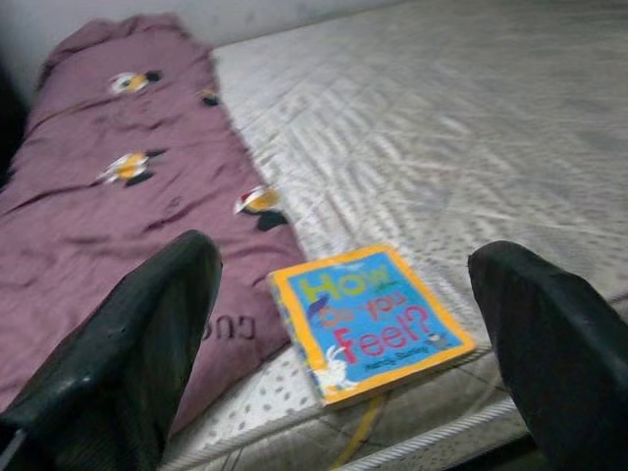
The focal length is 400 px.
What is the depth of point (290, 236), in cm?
55.4
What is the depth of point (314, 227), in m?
0.58
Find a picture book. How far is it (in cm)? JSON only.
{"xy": [368, 318], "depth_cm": 42.9}
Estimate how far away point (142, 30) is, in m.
1.23
